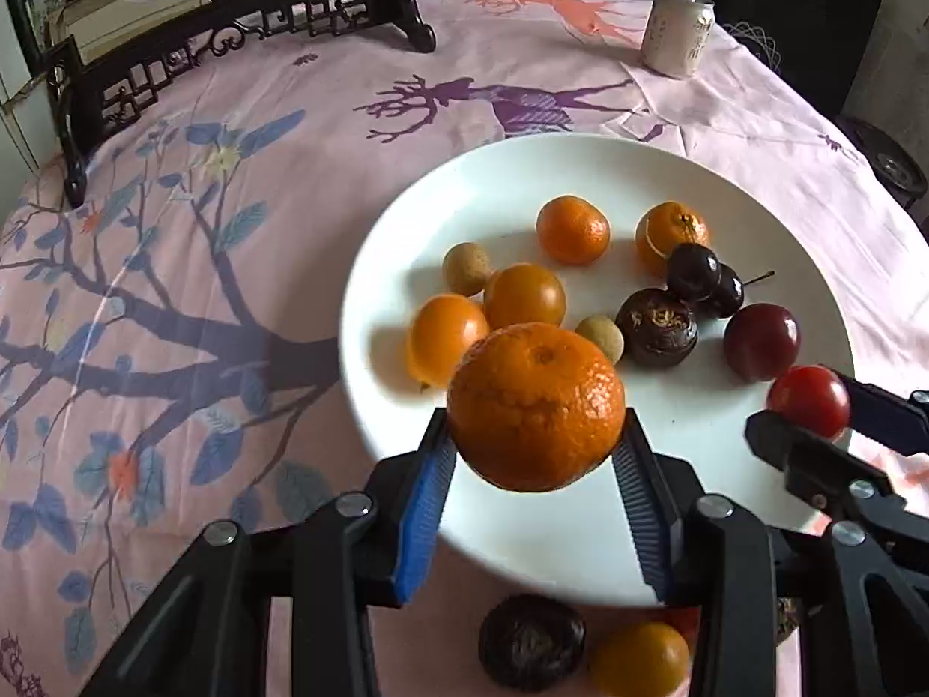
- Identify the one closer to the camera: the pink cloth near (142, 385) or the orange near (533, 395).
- the orange
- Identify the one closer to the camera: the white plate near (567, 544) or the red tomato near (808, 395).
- the red tomato
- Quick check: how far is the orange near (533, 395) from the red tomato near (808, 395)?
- 3.7 inches
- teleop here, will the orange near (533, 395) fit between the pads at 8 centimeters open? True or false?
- true
